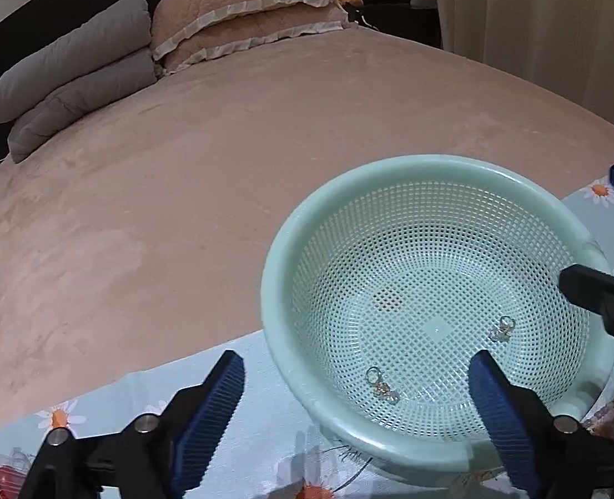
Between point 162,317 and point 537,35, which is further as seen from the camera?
point 537,35

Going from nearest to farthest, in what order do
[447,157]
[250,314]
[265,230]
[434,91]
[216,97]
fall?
[447,157] → [250,314] → [265,230] → [434,91] → [216,97]

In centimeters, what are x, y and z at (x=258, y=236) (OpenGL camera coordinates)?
(-4.5, 1.2, -31.9)

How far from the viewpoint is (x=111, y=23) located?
782 mm

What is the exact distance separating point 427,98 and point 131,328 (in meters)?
0.526

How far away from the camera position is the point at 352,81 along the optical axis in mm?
599

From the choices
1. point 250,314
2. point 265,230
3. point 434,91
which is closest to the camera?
point 250,314

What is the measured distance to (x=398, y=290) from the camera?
9.98 inches

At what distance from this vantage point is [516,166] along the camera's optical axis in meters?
0.345

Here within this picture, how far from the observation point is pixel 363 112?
0.480 metres

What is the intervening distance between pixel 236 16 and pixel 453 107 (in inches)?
35.59

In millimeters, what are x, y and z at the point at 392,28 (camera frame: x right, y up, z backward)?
(346, 998, -1270)

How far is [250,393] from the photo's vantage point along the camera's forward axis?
8.47 inches

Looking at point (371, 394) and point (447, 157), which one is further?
point (447, 157)

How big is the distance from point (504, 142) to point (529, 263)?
24.5 cm

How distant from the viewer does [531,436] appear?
0.195 ft

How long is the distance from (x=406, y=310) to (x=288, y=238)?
0.342 ft

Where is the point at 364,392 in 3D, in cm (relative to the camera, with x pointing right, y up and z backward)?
(3.5, -9.2, -20.6)

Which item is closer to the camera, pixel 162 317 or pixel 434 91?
pixel 162 317

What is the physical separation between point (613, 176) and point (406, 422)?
0.188 meters

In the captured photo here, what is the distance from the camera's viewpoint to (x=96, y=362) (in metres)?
0.246

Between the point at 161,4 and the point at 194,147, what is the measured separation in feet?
3.182

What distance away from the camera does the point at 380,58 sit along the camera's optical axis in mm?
712
